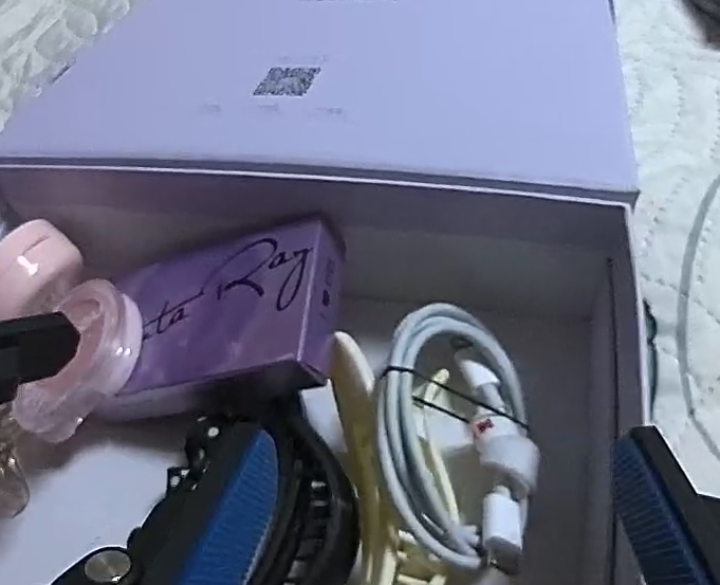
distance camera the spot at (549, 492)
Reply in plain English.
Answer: Maybe 17.1 centimeters.
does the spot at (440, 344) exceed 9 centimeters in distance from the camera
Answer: Yes
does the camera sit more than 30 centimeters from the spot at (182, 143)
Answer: No
